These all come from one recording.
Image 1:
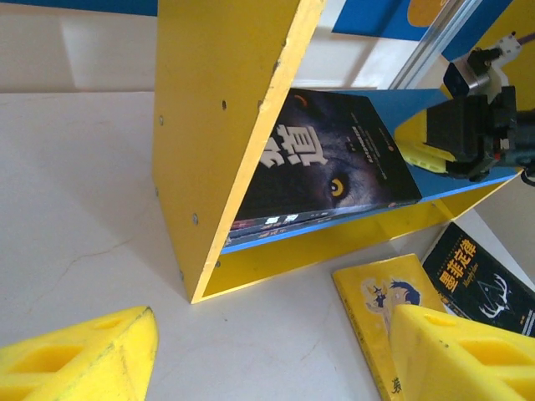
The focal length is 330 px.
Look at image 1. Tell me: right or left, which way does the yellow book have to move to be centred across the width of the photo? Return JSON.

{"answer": "left"}

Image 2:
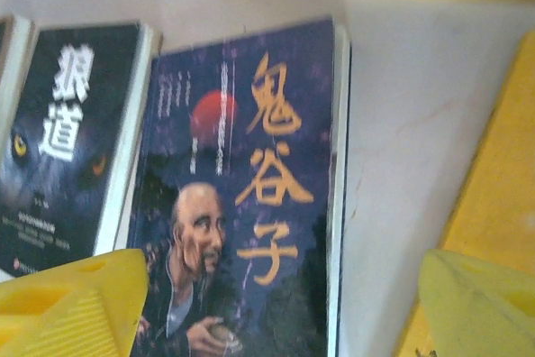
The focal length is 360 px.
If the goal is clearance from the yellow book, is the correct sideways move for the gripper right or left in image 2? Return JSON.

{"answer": "left"}

